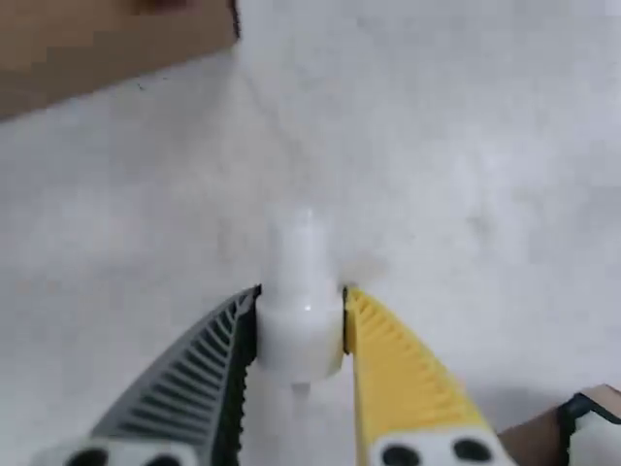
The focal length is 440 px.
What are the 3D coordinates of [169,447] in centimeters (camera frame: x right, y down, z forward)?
(-2.4, 3.6, 7.5)

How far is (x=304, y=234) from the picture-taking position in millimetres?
115

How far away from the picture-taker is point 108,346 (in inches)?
6.94

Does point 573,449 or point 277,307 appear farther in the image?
point 573,449

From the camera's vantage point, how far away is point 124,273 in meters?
0.175

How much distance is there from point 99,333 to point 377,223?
12.1cm

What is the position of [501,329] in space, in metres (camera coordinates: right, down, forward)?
(0.084, 0.043, 0.197)

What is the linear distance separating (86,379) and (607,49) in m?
0.257

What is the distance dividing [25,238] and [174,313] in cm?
6.3

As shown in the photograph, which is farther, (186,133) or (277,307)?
(186,133)

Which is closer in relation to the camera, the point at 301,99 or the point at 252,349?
the point at 252,349

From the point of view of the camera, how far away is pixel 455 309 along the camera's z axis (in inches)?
7.60

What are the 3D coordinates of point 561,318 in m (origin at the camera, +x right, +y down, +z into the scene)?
(0.113, 0.038, 0.200)

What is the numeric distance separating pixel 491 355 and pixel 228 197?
135 mm

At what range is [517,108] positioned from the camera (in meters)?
0.185

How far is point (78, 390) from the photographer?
176mm

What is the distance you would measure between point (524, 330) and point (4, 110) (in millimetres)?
225

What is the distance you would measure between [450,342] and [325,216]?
7.9 centimetres

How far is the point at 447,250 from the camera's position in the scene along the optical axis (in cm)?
19.0

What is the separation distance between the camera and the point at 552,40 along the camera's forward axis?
0.602ft

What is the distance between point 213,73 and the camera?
0.171m
